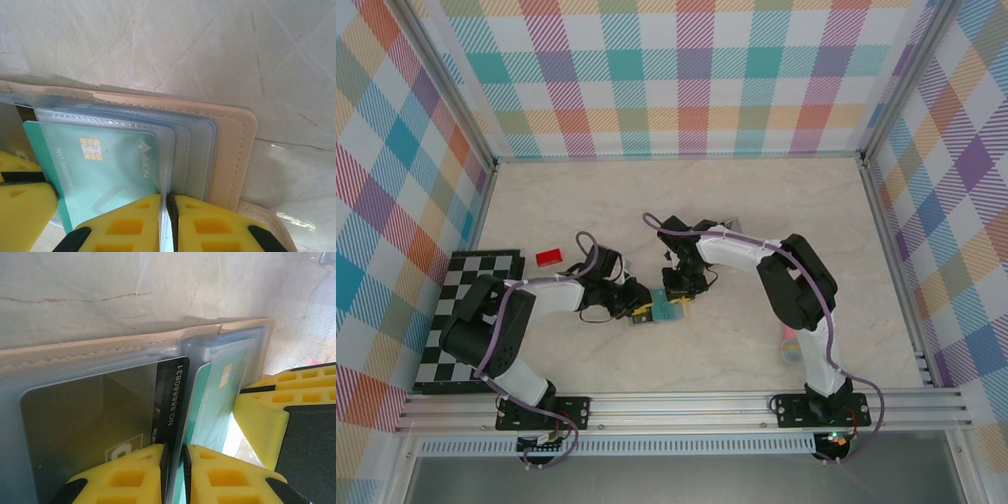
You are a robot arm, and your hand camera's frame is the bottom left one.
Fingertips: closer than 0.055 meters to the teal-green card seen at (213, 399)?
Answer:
yes
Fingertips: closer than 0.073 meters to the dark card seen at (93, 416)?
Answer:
yes
